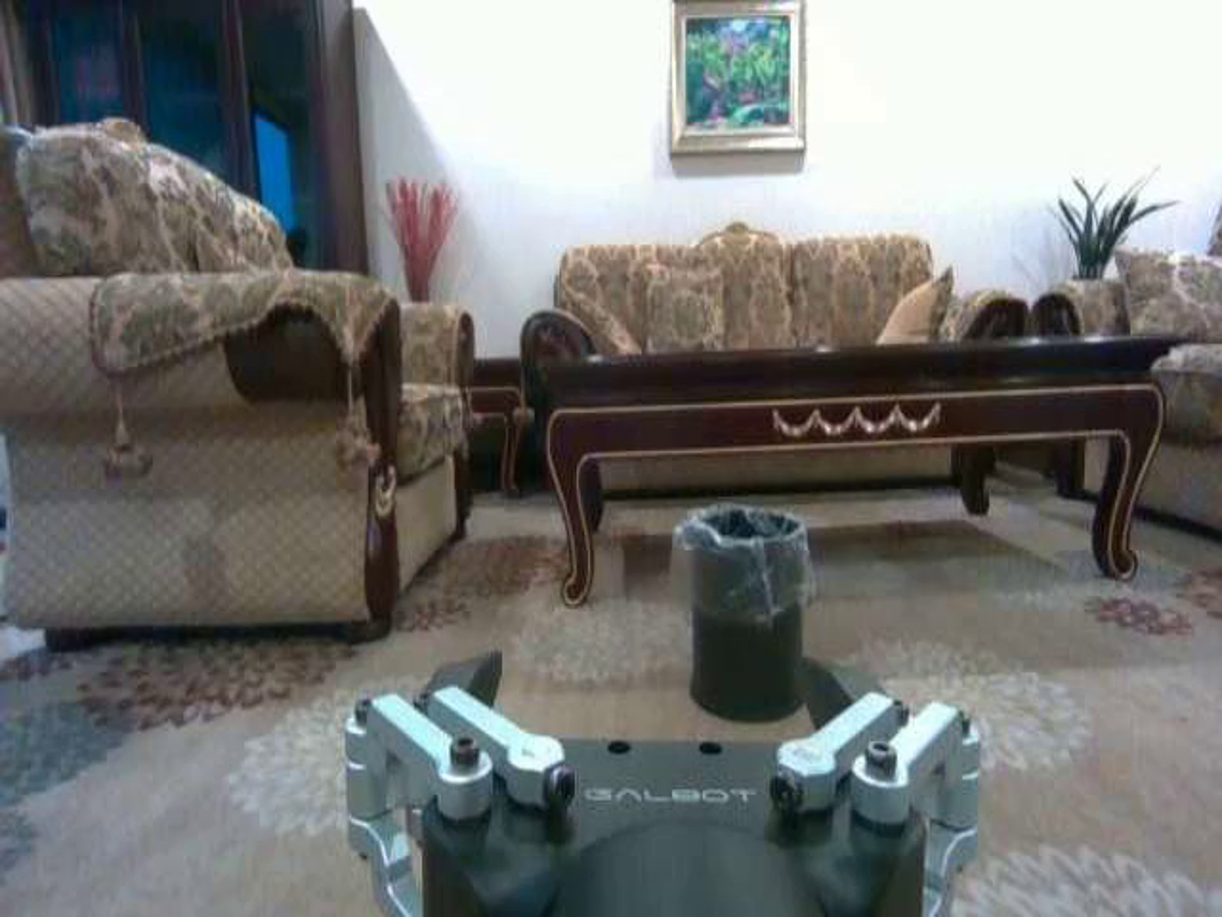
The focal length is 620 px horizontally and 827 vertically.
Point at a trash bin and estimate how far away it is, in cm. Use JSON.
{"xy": [739, 554], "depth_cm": 109.8}
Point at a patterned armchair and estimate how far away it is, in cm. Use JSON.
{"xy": [235, 425], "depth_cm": 145.2}
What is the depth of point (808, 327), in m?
3.33
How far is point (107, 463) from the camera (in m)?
1.29
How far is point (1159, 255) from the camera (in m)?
2.31
